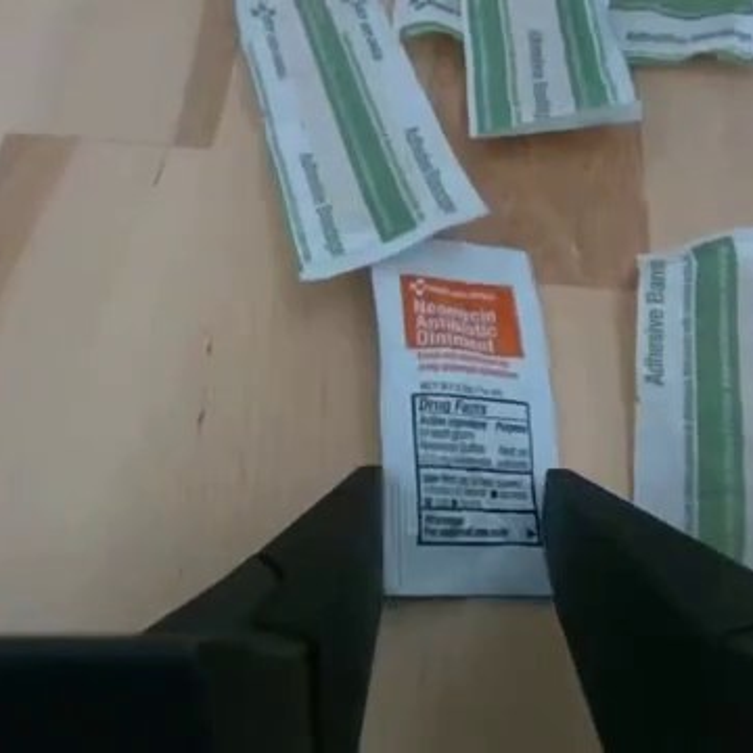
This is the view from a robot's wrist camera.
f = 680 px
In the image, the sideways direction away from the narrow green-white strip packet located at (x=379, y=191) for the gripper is right.
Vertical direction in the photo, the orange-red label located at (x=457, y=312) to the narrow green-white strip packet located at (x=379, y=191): up.
